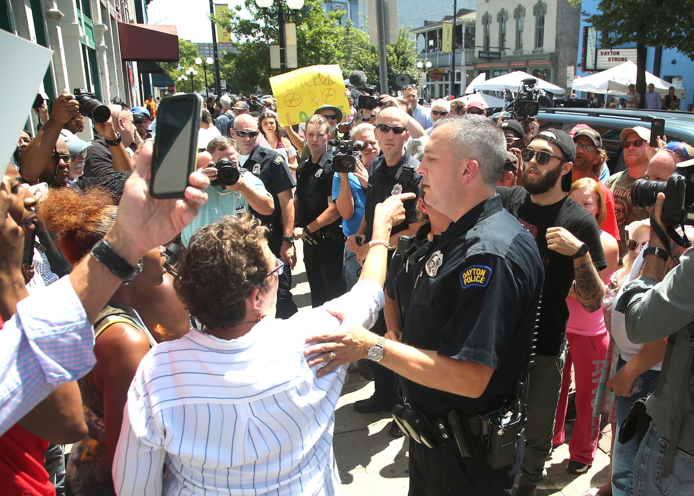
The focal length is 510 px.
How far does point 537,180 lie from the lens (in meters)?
2.88

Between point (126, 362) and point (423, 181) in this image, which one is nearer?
point (126, 362)

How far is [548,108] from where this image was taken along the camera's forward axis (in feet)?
24.8

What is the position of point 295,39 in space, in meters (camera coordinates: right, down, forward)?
(-1.04, -4.17, 10.23)

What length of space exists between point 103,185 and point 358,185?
2162 millimetres

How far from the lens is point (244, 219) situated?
5.45 ft

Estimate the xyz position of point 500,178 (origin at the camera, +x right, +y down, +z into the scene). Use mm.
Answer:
(1118, -506, 3736)

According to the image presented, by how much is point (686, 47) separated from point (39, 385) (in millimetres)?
22670

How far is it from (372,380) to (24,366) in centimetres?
355

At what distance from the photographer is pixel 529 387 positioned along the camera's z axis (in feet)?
9.00

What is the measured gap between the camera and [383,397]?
3822 millimetres

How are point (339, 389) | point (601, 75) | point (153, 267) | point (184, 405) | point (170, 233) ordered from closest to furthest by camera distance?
point (170, 233) < point (184, 405) < point (339, 389) < point (153, 267) < point (601, 75)

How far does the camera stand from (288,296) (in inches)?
176

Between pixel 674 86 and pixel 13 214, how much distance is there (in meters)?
29.5

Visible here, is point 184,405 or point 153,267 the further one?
point 153,267

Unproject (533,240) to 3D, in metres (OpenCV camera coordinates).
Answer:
(0.72, -0.03, 1.97)

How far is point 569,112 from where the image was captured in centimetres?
779

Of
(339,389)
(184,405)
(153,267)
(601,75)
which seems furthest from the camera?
(601,75)

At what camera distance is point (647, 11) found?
1789cm

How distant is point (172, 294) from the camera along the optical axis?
2.24 m

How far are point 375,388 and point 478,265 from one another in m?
2.39

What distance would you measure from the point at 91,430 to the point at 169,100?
4.21 ft
